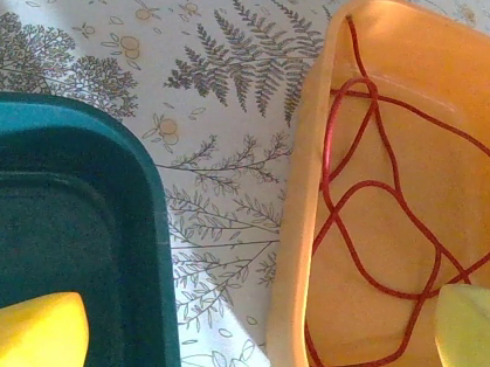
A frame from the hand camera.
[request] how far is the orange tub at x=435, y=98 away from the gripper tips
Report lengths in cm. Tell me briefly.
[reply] It's 28 centimetres.
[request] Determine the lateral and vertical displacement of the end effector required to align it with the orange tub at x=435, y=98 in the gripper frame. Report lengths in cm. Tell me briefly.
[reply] Move 13 centimetres right and 4 centimetres down.
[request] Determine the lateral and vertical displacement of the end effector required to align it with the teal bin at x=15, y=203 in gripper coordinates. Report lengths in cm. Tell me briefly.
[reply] You'd move 12 centimetres left and 5 centimetres down.
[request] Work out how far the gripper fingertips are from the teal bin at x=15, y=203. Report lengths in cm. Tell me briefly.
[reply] I estimate 17 centimetres.
